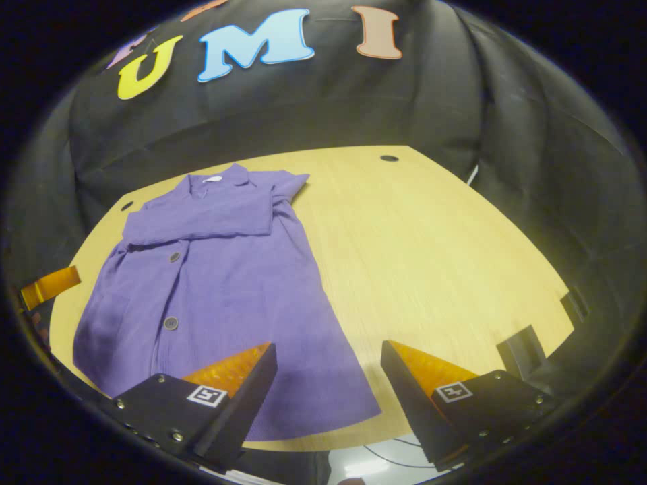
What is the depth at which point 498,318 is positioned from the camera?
18.1cm

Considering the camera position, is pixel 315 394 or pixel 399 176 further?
pixel 399 176

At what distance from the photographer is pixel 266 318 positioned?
0.675ft

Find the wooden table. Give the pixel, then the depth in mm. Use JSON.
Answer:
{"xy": [435, 250], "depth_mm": 276}

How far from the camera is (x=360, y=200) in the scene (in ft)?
1.26

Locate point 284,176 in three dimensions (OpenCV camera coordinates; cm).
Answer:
(-8.7, -16.5, 44.8)

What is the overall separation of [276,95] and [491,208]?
658 millimetres

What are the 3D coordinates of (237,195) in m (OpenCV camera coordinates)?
(-0.174, -0.110, 0.405)

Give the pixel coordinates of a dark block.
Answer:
[519, 350]

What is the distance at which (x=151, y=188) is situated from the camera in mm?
606

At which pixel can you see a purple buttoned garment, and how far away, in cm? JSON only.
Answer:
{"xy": [212, 281], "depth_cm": 24.2}

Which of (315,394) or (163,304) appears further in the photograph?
(163,304)

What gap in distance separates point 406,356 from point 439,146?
770mm

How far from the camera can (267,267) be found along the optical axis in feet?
0.86

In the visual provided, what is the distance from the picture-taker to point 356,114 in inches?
22.35

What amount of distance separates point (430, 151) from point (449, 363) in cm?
77.0

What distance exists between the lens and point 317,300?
22.3 cm

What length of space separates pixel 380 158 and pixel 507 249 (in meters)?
0.43

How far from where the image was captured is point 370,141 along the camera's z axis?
64.2 cm

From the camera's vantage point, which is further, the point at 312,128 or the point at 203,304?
the point at 312,128
